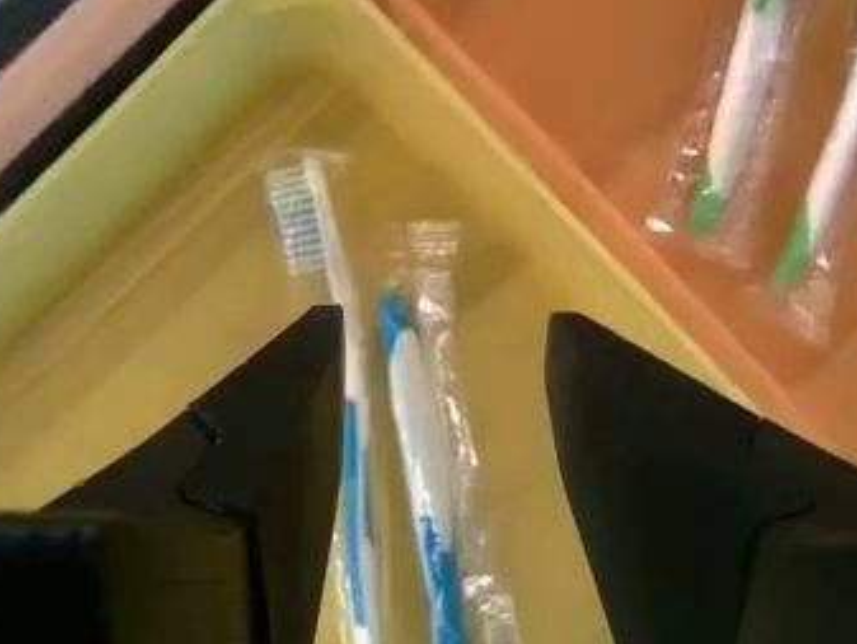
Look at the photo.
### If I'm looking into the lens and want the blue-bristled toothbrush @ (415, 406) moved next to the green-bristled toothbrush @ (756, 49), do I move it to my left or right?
Left.

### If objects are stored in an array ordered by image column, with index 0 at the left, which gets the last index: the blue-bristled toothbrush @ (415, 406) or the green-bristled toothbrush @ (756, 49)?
The green-bristled toothbrush.

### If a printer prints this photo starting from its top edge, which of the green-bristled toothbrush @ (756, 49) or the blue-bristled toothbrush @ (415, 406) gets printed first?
The green-bristled toothbrush.

